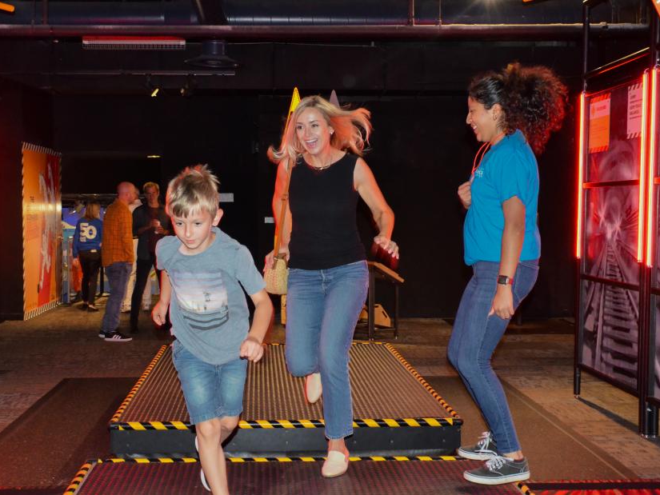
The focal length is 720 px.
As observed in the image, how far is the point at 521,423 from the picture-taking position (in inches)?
223

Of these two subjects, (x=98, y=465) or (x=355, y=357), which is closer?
(x=98, y=465)

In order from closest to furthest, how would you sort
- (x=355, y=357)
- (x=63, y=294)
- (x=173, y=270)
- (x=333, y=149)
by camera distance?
(x=173, y=270)
(x=333, y=149)
(x=355, y=357)
(x=63, y=294)

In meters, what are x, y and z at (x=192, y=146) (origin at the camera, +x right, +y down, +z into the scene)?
(-2.48, -1.82, 12.89)

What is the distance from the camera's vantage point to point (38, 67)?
10.5 meters

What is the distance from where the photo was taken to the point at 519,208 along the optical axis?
3.58 metres

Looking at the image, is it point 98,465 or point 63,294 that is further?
point 63,294

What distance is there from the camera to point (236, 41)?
10712mm

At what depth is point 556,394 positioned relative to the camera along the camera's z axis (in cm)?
664

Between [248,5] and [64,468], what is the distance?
526 cm

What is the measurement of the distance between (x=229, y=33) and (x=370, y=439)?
5037mm

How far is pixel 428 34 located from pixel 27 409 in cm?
550

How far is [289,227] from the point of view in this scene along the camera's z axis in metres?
4.28

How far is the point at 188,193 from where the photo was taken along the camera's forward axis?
3195 millimetres

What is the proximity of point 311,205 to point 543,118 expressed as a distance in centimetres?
131

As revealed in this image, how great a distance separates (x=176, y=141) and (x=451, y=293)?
5.52 m

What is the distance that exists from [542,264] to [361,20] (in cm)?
557

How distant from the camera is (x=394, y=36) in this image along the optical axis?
8057 mm

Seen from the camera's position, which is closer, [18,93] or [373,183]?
[373,183]

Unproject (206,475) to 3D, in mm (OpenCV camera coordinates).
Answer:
(-562, 1039, 3265)

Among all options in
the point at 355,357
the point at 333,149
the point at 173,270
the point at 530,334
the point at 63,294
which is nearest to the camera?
the point at 173,270

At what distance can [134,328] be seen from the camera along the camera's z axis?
32.3 feet

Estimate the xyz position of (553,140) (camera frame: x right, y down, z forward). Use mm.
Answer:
(3536, -1702, 11621)
